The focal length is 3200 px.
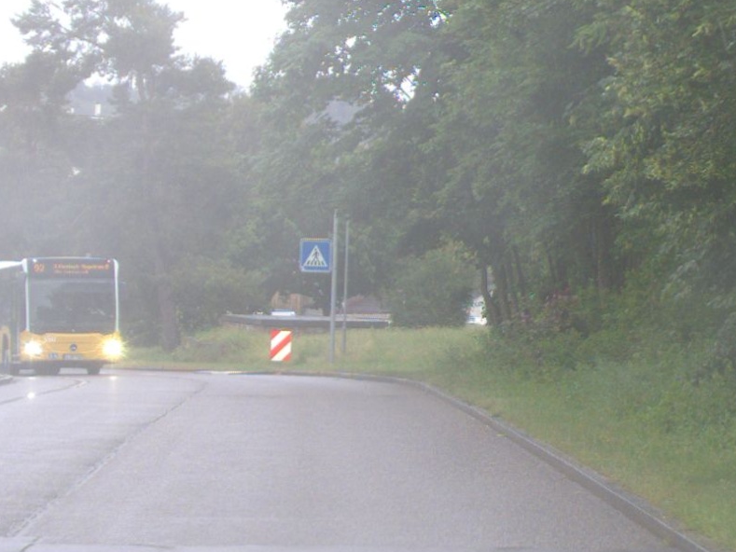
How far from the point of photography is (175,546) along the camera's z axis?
1661 centimetres

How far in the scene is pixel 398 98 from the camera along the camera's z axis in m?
63.3

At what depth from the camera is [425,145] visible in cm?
6496

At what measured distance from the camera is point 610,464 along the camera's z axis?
23701 mm

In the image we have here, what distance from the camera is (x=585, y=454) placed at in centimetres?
2569

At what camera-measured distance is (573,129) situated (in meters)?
40.6

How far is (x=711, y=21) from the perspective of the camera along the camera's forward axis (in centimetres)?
2014
